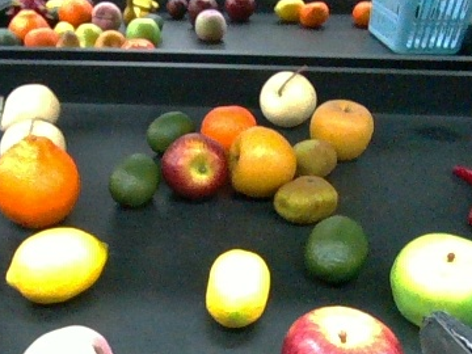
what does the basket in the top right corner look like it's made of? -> light blue plastic
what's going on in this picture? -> a bunch of different fruits are spread out on a dark surface, with more fruit and a light blue basket in the background.
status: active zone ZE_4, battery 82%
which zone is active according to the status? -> the active zone is ZE_4.
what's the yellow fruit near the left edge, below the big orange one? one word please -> lemon
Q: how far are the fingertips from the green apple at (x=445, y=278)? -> approx. 40.1 cm
